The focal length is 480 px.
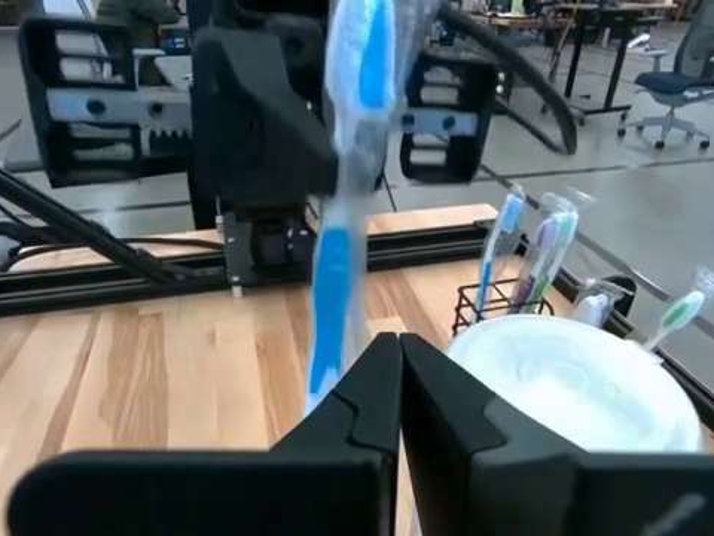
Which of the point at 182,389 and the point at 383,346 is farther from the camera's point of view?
the point at 182,389

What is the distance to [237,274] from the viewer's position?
62.2 centimetres

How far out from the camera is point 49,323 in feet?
1.84

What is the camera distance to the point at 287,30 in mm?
187

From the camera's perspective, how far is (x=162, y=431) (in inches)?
17.13

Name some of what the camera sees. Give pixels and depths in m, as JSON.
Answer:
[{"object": "blue handle", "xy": [333, 283], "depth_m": 0.144}]

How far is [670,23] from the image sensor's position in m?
4.91

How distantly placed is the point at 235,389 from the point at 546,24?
5.33 metres

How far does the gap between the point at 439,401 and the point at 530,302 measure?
15.70 inches

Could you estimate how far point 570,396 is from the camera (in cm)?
19.4

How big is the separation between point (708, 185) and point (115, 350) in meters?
4.06

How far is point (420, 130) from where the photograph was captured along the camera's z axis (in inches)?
8.64

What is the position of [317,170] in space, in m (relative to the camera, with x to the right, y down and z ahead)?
(-0.011, -0.027, 0.133)

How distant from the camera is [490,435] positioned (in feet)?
0.20

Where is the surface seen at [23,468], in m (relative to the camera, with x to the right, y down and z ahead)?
(-0.280, 0.167, 0.398)

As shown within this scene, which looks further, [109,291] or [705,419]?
[109,291]

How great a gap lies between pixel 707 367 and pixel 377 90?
2202mm

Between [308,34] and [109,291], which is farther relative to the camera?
[109,291]
